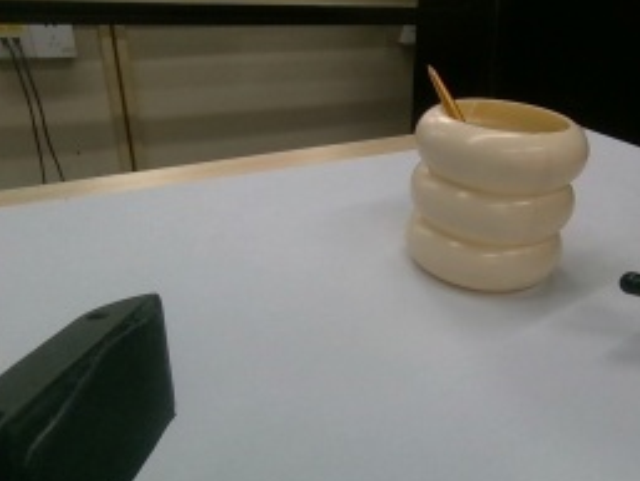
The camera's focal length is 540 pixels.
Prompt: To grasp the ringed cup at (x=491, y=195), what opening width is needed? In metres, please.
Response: 0.098

